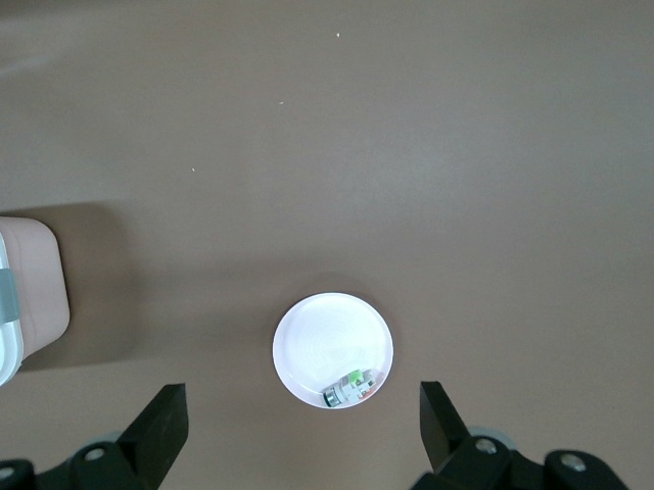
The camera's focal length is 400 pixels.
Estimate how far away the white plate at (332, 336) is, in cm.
62.0
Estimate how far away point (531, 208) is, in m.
0.597
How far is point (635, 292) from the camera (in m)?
0.605
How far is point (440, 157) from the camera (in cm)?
59.2
